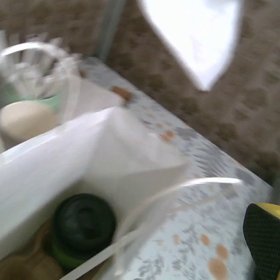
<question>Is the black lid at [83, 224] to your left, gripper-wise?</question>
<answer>Yes</answer>
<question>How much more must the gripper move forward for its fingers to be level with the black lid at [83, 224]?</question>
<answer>17 cm ahead.</answer>
